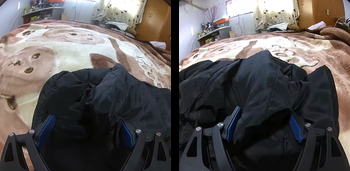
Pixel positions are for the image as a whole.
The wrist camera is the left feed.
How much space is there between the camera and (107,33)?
1.899 feet

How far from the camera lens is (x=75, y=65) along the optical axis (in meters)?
0.24

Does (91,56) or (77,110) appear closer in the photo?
(77,110)

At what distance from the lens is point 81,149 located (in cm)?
9.1

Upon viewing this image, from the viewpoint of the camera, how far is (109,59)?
300 millimetres

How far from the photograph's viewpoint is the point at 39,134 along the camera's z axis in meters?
0.06

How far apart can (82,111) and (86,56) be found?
0.22 meters

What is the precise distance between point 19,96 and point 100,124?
0.20 metres

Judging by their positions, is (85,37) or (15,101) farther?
(85,37)

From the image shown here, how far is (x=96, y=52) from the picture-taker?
31.6cm

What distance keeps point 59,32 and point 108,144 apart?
59.1 centimetres

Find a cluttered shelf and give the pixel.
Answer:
(42, 12)

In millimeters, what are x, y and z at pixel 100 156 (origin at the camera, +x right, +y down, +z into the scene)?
(24, 105, 85)

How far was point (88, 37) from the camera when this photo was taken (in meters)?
0.43

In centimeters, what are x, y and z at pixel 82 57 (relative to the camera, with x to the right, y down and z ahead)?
(-1.1, -9.8, 27.5)

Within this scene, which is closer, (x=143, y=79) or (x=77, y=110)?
(x=77, y=110)

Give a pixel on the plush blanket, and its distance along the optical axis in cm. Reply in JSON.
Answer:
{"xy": [66, 52], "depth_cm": 28.3}

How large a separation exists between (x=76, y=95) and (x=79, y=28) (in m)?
0.65

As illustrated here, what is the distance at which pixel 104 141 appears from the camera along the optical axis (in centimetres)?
9.6
